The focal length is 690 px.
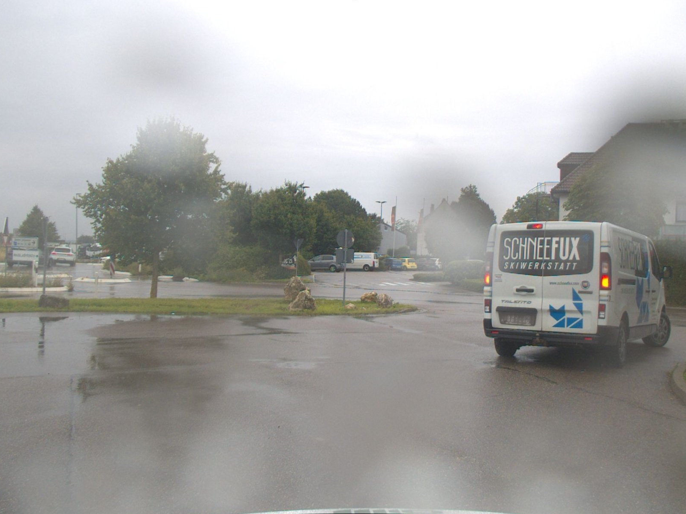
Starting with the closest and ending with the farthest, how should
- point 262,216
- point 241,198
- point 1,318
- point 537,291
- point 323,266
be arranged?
point 537,291
point 1,318
point 262,216
point 241,198
point 323,266

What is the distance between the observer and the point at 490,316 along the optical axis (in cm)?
991

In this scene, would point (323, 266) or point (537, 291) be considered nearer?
point (537, 291)

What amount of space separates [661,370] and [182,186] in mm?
14651

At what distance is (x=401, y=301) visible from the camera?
23.7 meters

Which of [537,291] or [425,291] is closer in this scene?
[537,291]

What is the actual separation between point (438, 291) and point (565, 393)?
96.7 ft

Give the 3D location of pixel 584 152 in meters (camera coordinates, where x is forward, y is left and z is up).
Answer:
(57.48, -20.12, 8.30)

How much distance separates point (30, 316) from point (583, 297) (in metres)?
11.3

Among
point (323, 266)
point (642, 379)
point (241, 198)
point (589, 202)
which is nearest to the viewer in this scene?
point (642, 379)

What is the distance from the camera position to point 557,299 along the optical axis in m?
9.43

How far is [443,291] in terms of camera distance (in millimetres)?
37041

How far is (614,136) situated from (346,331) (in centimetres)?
4852

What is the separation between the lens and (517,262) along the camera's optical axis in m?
9.68

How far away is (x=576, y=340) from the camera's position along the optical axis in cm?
912

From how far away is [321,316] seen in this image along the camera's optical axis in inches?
701

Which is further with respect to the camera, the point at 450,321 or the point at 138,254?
the point at 138,254

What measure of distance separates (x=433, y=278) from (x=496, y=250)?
36.7m

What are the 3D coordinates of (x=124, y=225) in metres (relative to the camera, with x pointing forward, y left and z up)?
(20.50, 6.43, 0.88)

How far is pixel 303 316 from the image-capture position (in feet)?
57.3

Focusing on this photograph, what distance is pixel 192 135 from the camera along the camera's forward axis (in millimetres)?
22384

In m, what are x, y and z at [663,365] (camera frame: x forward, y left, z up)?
(10.12, -4.70, -1.52)

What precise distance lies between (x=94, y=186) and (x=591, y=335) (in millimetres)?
16361
